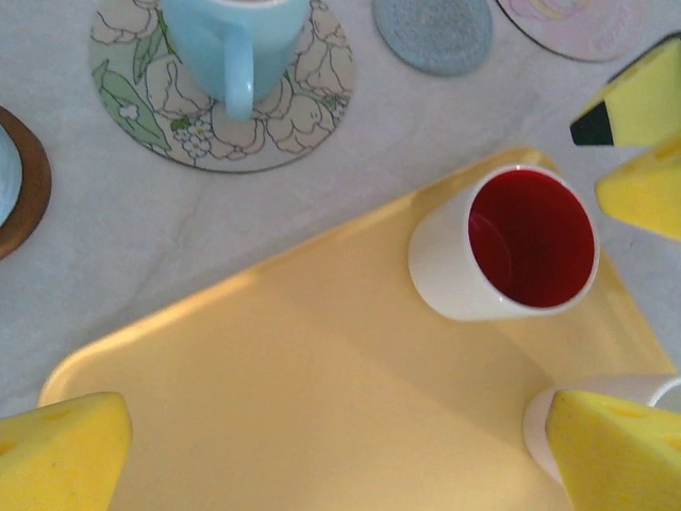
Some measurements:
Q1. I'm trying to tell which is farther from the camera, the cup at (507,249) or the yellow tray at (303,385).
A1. The cup

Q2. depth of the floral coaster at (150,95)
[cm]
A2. About 27.7 cm

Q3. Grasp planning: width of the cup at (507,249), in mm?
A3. About 76 mm

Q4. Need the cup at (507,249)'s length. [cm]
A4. About 10.7 cm

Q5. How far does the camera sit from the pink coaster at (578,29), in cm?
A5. About 38.5 cm

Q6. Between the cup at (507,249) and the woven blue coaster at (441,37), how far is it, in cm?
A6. About 18.3 cm

